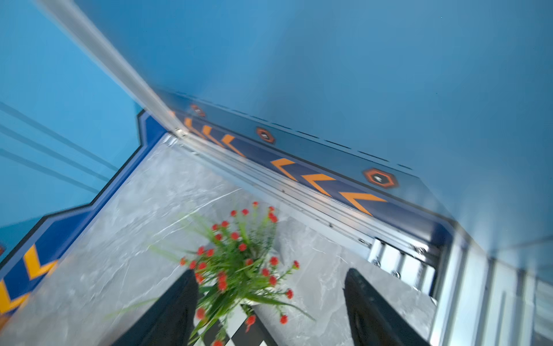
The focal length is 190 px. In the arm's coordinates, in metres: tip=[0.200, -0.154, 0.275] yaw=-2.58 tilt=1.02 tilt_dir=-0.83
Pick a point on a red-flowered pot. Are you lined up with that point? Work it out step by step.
Red-flowered pot: at (236, 263)
Going straight down, the gripper lands at: (315, 289)
Offset right in the picture ≈ -0.077 m
Offset up in the picture ≈ 0.022 m
Picture right, in the arm's axes = (cos(yaw), sin(yaw)) = (cos(-2.58), sin(-2.58)) = (-0.846, -0.533)
Picture up, in the arm's axes = (-sin(yaw), cos(yaw)) = (0.533, -0.846)
Move = offset right × picture right + offset up × picture up = -0.077 × (-0.846, -0.533) + 0.022 × (0.533, -0.846) = (0.077, 0.022) m
New position = tip + move = (0.200, -0.154) + (0.077, 0.022) = (0.277, -0.132) m
Length of the move = √(0.077² + 0.022²) = 0.080 m
Lined up (within 0.02 m)? 0.080 ≥ 0.02, so no
